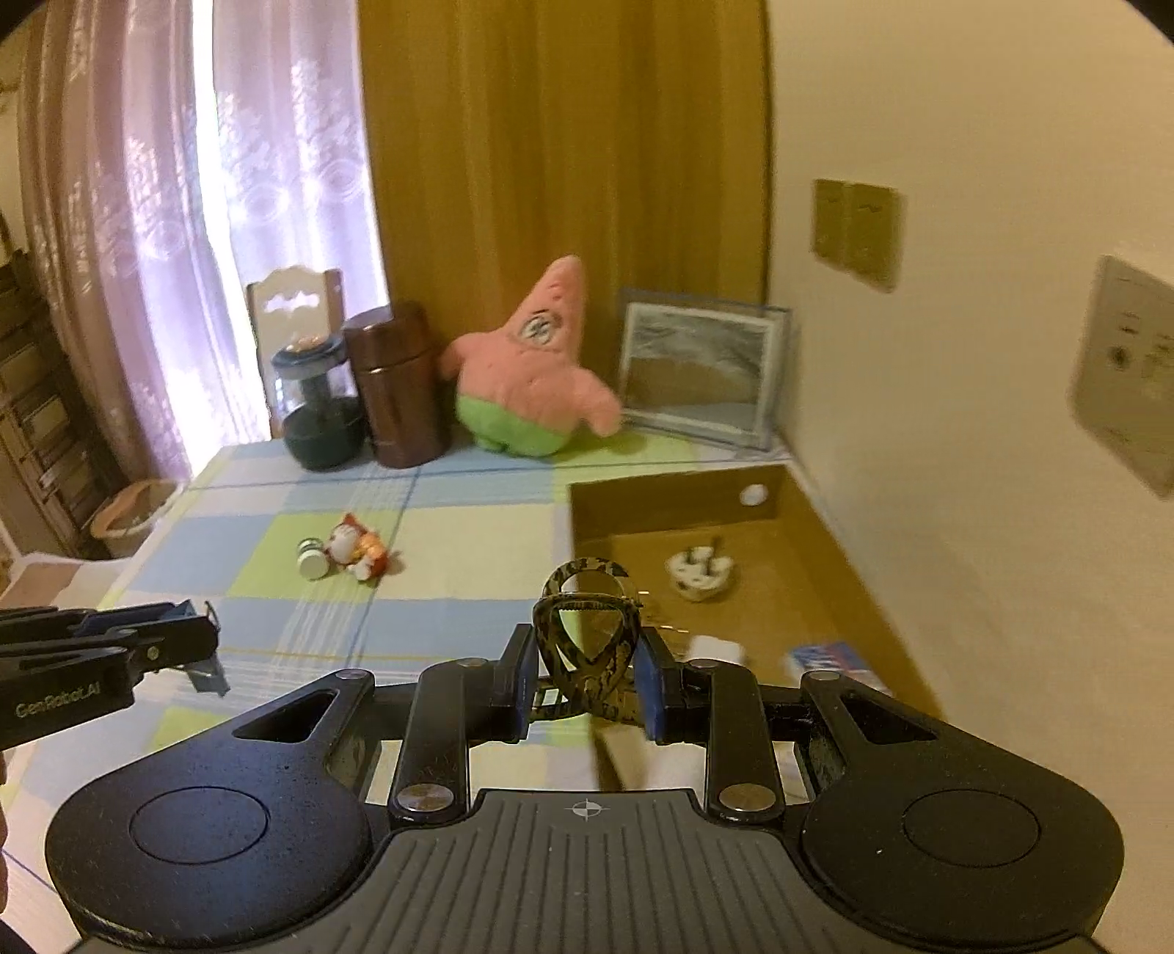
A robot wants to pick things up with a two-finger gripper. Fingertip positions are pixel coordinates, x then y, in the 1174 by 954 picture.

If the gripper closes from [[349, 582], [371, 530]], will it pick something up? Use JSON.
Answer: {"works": true}

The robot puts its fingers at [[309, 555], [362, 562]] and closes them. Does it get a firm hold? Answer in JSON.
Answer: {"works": false, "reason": "finger_hits_object"}

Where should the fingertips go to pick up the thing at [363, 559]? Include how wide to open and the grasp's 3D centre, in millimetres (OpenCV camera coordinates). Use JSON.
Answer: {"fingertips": [[329, 583], [383, 531]], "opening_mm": 87, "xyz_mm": [-227, 49, 519]}

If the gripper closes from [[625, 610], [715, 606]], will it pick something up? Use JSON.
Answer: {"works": false, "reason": "slips"}

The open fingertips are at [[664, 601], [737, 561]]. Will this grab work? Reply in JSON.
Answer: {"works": true}

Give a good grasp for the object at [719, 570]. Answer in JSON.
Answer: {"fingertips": [[655, 578], [741, 580]]}

